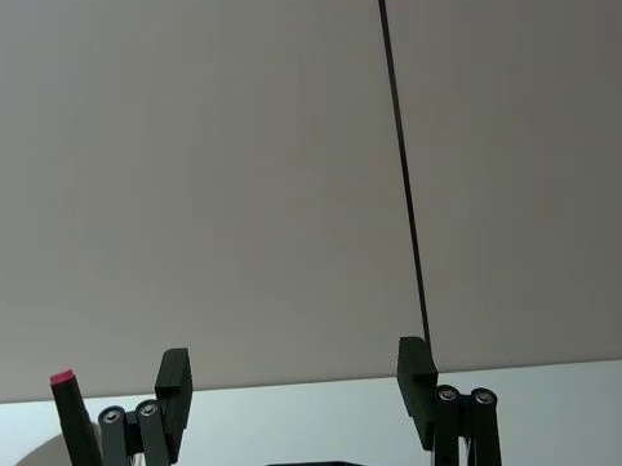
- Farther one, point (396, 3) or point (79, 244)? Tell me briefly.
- Farther: point (79, 244)
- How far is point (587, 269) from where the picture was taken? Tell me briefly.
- 39.9 centimeters from the camera.
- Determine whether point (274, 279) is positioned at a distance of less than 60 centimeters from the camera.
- yep
